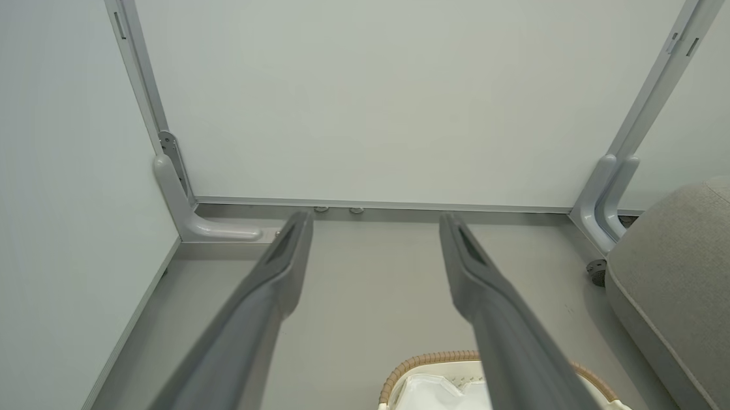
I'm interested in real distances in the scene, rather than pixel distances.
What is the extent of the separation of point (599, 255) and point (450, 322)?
1.616 ft

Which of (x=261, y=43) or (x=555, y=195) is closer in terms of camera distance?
(x=261, y=43)

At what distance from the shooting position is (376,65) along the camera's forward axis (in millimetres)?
624

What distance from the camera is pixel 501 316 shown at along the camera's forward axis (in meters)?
0.073

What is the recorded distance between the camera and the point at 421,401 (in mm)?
409

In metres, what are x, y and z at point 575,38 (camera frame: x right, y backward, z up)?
(0.397, -0.603, 0.316)

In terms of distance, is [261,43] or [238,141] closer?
[261,43]

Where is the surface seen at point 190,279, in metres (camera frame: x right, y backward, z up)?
(-0.383, -0.679, -0.164)

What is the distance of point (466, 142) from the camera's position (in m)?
0.722

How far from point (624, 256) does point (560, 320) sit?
0.587ft

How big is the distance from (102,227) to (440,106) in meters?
0.625

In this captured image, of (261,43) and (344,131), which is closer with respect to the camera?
(261,43)

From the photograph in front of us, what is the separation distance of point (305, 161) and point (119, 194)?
36.6 centimetres

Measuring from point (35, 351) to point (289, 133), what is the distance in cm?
53.2

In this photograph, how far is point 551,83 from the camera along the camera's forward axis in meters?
0.651

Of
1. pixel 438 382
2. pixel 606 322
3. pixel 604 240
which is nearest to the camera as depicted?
pixel 438 382

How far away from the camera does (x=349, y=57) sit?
0.615 m

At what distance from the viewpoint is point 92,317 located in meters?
0.403

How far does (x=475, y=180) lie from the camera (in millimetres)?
780

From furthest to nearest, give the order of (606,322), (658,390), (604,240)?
(604,240), (606,322), (658,390)

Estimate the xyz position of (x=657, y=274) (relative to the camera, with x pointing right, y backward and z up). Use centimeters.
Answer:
(48.4, -49.5, -11.3)

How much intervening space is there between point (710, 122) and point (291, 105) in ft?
3.138

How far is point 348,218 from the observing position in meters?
0.885
